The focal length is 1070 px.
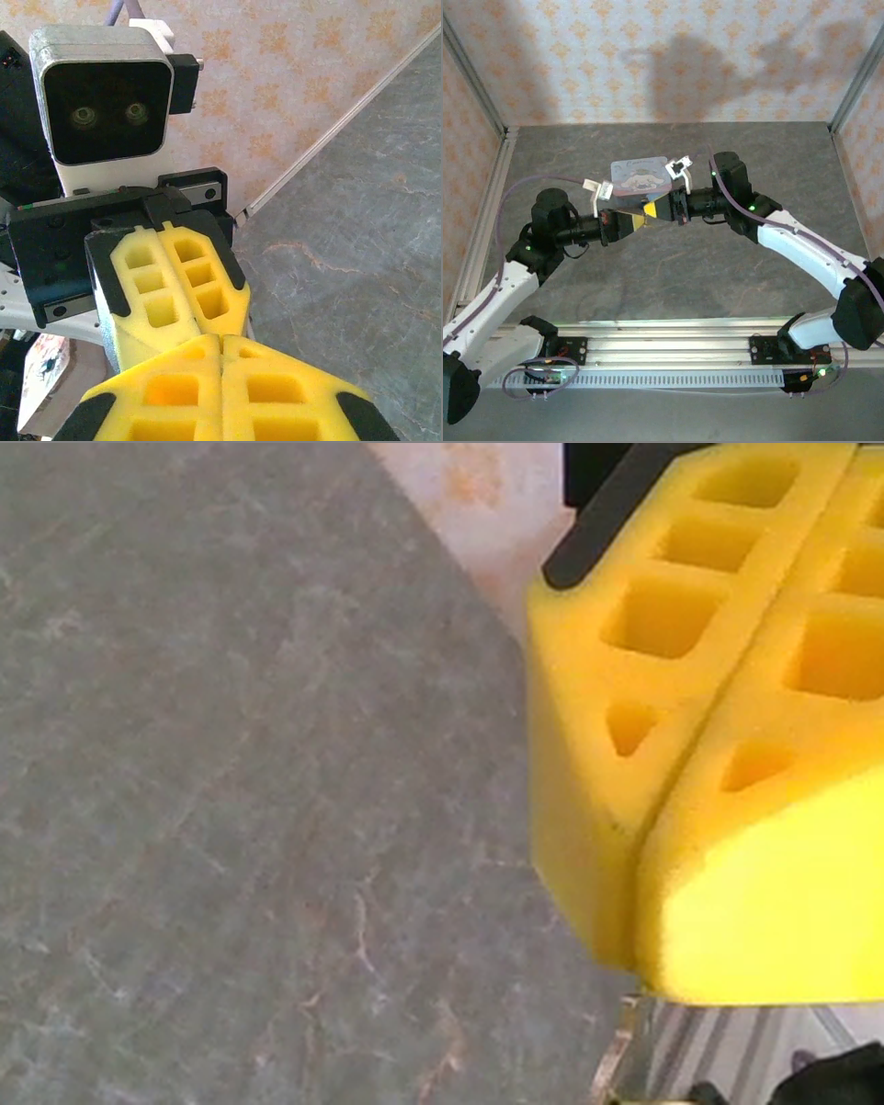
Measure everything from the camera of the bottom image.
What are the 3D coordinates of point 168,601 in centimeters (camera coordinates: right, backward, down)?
(-12.9, -52.8, -8.3)

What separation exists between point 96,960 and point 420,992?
0.156m

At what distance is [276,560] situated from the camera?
613 millimetres

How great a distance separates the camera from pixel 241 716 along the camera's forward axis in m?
0.519

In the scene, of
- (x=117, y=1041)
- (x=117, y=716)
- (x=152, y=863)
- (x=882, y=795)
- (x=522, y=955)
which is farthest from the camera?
(x=522, y=955)

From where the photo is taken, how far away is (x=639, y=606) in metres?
0.106

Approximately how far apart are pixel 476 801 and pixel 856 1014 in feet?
1.239

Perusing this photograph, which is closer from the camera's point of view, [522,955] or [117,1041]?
[117,1041]

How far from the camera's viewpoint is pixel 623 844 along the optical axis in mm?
85

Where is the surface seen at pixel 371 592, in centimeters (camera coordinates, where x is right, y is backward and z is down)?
(-4.2, -66.6, -11.1)

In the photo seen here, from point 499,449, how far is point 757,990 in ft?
2.405

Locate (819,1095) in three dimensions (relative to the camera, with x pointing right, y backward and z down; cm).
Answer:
(17.1, -46.1, 14.6)

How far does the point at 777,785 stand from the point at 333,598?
56.5cm

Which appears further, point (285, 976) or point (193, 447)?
point (193, 447)

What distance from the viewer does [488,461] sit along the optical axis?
30.81 inches

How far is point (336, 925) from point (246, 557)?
0.221 meters

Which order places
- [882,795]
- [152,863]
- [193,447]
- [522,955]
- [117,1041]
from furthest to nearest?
[193,447] > [522,955] > [152,863] > [117,1041] > [882,795]

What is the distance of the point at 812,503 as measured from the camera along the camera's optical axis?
4.22 inches

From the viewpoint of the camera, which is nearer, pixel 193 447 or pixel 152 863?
pixel 152 863

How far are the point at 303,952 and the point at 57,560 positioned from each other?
0.205m

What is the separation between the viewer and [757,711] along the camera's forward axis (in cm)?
8.9

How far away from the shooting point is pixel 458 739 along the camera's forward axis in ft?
2.105

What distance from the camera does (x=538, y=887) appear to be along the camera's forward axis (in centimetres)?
61.5
